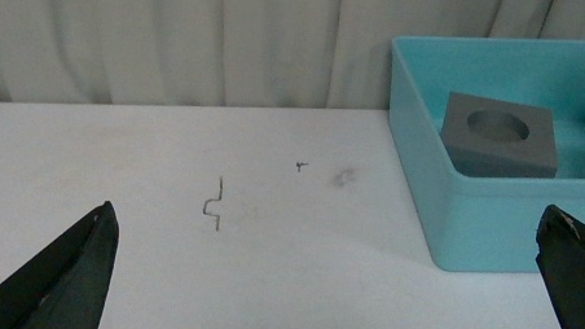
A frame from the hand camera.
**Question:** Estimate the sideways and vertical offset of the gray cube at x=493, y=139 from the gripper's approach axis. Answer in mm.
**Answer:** right 180, down 175

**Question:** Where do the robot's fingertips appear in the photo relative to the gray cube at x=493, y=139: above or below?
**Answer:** below

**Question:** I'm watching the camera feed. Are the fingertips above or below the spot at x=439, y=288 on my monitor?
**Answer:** above

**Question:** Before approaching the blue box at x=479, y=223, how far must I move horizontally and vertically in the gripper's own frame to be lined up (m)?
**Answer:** right 0.142, down 0.191

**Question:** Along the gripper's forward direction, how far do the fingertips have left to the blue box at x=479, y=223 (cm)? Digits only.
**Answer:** 19.9

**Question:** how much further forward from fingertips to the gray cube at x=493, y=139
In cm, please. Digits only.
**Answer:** 28.3

